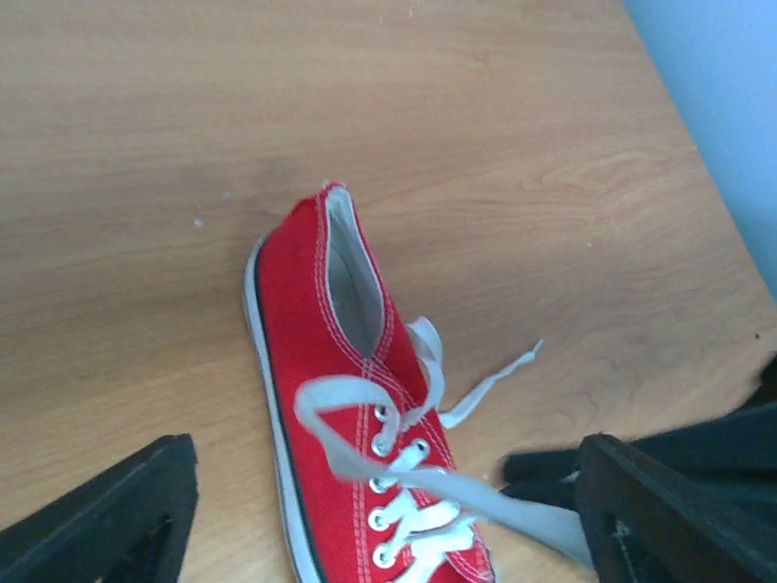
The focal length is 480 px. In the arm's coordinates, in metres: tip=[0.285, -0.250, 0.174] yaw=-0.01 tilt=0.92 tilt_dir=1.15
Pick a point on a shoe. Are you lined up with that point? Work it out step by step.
Shoe: at (370, 515)
Going straight down, the gripper lands at: (232, 477)
Offset right in the image ≈ 0.051 m
Offset up in the image ≈ -0.015 m
Image right, in the arm's axes = (cos(yaw), sin(yaw)) = (cos(-0.01), sin(-0.01)) = (1.000, -0.010)
Image up, in the arm's axes = (-sin(yaw), cos(yaw)) = (0.010, 1.000)
Move = offset right * image right + offset up * image up = 0.051 * (1.000, -0.010) + (-0.015) * (0.010, 1.000) = (0.051, -0.016) m
New position = tip + move = (0.285, -0.250) + (0.051, -0.016) = (0.336, -0.266) m
Distance to move = sqrt(0.051^2 + (-0.016)^2) = 0.053 m
Lined up (within 0.02 m)? 0.053 >= 0.02, so no
